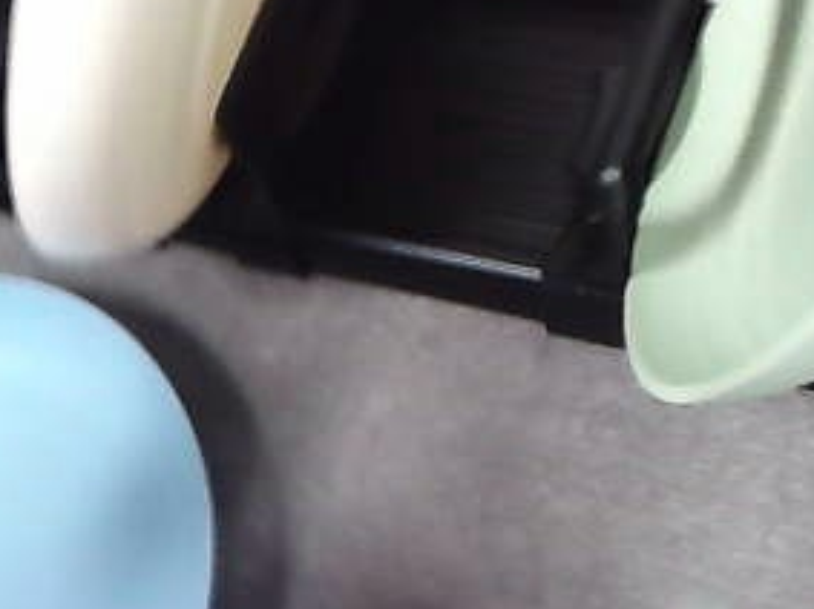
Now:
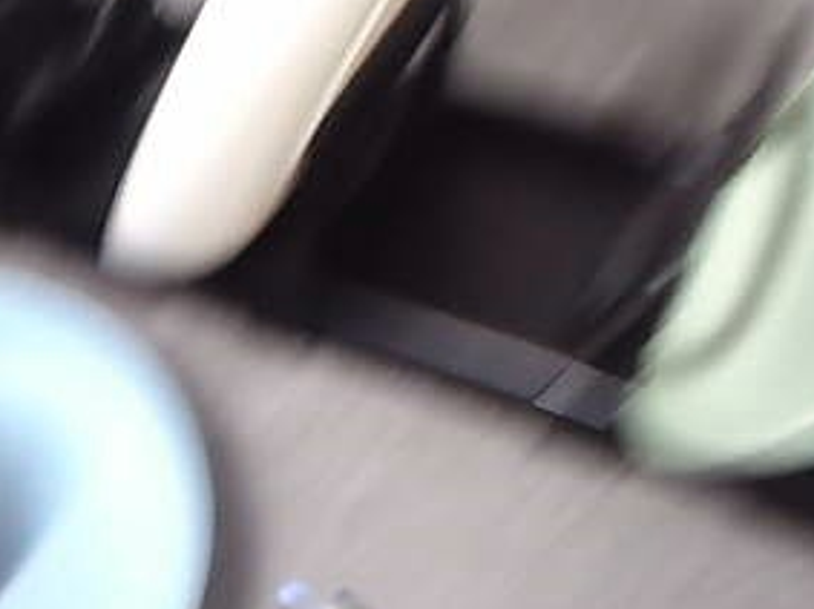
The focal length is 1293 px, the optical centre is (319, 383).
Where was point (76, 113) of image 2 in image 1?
hidden
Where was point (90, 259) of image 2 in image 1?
hidden
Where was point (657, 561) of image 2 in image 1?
[673, 457]
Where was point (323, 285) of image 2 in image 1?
[300, 215]
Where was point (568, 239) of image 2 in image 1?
[559, 96]
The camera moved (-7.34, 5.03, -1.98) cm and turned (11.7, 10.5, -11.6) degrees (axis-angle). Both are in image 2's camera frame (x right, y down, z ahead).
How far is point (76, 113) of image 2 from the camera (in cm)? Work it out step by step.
Same point in image 1: hidden, so can't triangulate
Depth by eye ≈ 46.6 cm
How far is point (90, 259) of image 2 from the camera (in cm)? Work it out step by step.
Same point in image 1: hidden, so can't triangulate
Depth by eye ≈ 42.6 cm
